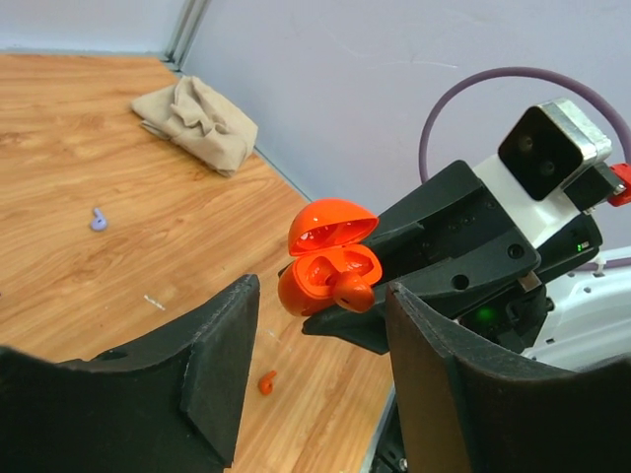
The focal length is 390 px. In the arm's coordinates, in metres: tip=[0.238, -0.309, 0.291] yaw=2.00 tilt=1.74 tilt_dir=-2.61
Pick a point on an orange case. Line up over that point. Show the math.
Orange case: at (336, 270)
Going straight down, the gripper lands at: (314, 293)
Error right in the picture ≈ 0.005 m
Error up in the picture ≈ 0.010 m
Picture right, in the arm's axes = (cos(yaw), sin(yaw)) = (cos(2.00), sin(2.00)) = (-0.416, 0.909)
Picture up, in the arm's axes = (-sin(yaw), cos(yaw)) = (-0.909, -0.416)
Move = error right * picture right + error up * picture up = 0.005 * (-0.416, 0.909) + 0.010 * (-0.909, -0.416) = (-0.011, 0.000) m
Target = tip + move = (0.238, -0.309) + (-0.011, 0.000) = (0.227, -0.309) m
Distance to move = sqrt((-0.011)^2 + 0.000^2) = 0.011 m
Lined up before moving (within 0.02 m)? 0.011 < 0.02, so yes
